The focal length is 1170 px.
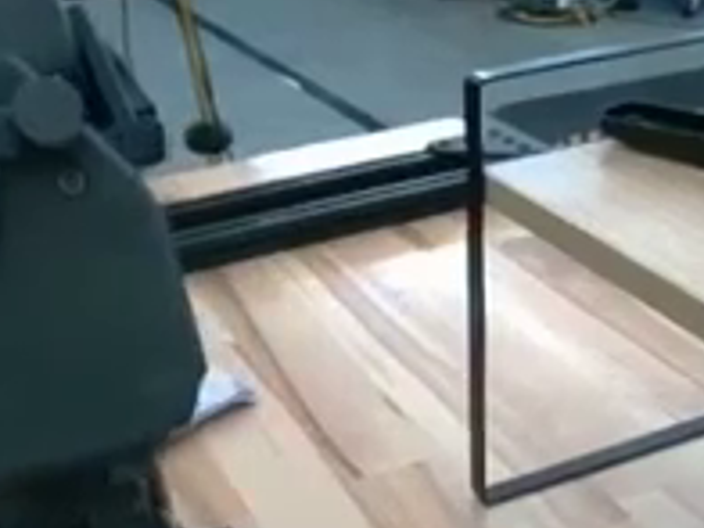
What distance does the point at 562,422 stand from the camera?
0.541 metres

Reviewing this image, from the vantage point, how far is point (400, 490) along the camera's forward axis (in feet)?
1.634

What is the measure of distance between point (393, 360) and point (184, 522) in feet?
0.532

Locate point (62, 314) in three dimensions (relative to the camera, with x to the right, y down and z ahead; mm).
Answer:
(-53, 10, 217)

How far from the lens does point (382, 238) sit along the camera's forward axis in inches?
29.94

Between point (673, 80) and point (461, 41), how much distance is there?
3.361 metres

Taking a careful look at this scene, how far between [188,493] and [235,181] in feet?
1.192

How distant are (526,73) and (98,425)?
0.848ft

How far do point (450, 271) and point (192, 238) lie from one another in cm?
16.6

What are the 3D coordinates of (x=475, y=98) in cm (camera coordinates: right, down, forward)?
(4.4, -5.8, 42.6)

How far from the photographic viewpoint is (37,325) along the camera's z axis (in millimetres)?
215

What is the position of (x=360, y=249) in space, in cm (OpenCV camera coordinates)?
(0.6, -0.8, 75.0)

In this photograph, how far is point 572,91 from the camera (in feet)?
1.419

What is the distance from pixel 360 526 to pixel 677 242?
0.191m

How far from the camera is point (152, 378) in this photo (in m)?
0.219

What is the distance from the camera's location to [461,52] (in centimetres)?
363.0

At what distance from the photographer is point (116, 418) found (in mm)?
216

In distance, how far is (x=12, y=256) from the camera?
0.709 ft
